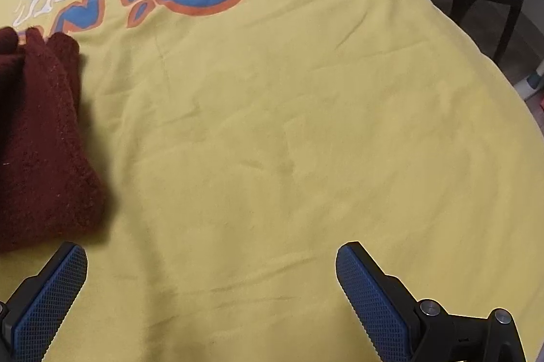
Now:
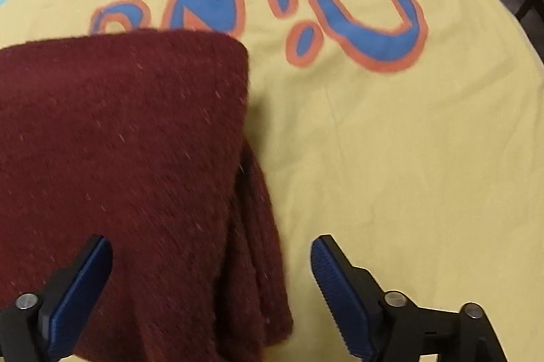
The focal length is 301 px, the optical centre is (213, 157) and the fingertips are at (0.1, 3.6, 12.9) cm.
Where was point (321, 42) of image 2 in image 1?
[152, 8]
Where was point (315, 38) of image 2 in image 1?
[147, 7]
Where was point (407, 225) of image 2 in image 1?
[233, 108]
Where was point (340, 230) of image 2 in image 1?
[166, 123]
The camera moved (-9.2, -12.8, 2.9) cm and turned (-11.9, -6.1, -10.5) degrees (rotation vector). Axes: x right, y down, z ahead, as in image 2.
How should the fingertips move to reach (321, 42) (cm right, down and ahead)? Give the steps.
Match in image 1: (152, 8)
Lens distortion: too large to triangulate
Depth ≈ 23.1 cm
Right of the camera ≈ 9.2 cm
Down from the camera ≈ -9.8 cm
From the fingertips = (right, down, depth) - fingertips = (9.2, -9.8, 23.1) - (0.1, 3.6, 12.9) = (9.1, -13.4, 10.2) cm
Between the fingers? no
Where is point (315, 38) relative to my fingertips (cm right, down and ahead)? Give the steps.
Match in image 1: (147, 7)
Lens distortion: too large to triangulate
Depth ≈ 23.3 cm
Right of the camera ≈ 8.7 cm
Down from the camera ≈ -10.2 cm
From the fingertips = (right, down, depth) - fingertips = (8.7, -10.2, 23.3) - (0.1, 3.6, 12.9) = (8.6, -13.8, 10.4) cm
Between the fingers? no
